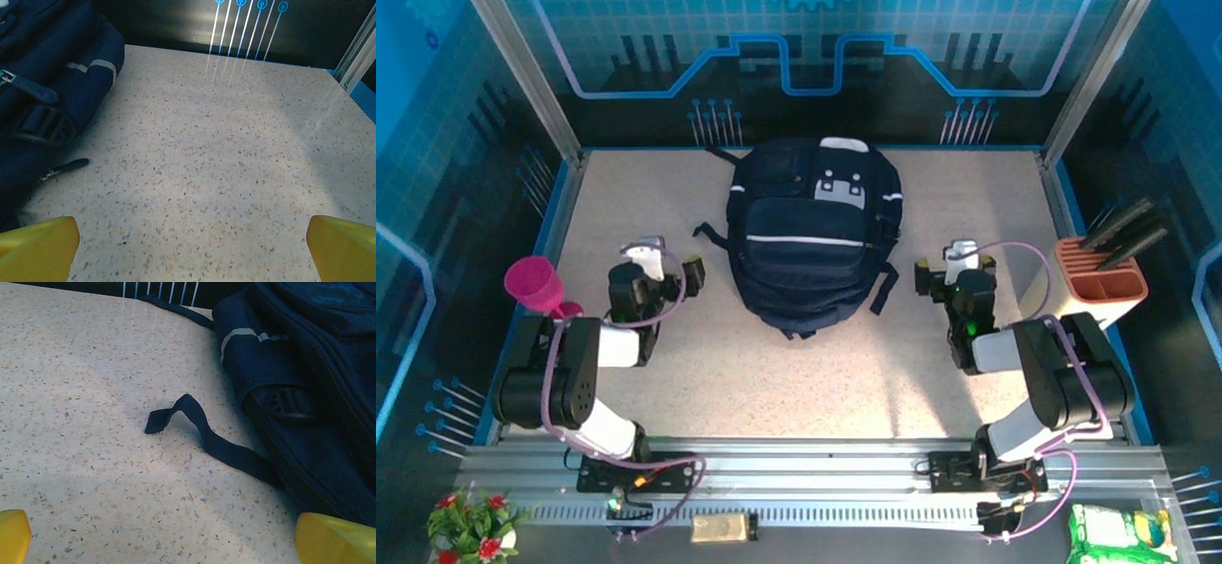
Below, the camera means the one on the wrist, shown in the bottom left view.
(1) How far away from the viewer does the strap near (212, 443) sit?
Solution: 22.2 centimetres
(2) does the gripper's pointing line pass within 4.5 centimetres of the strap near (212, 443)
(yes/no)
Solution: no
